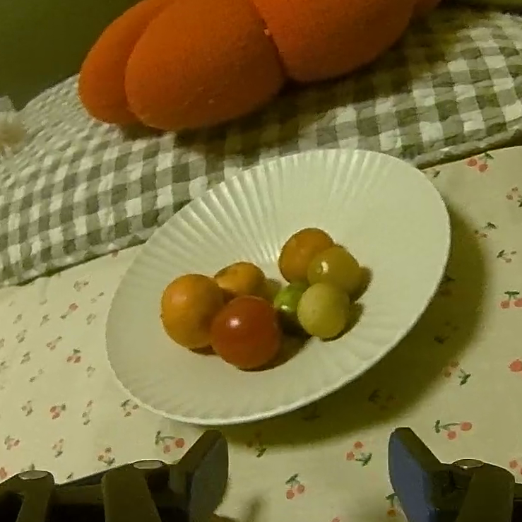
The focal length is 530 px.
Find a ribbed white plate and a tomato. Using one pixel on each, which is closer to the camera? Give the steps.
Ribbed white plate: at (376, 203), depth ≈ 31.6 cm
Tomato: at (246, 328), depth ≈ 26.2 cm
Depths: 26.2 < 31.6
Closer: tomato
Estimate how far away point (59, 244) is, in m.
0.44
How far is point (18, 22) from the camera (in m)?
0.81
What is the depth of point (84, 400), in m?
0.33
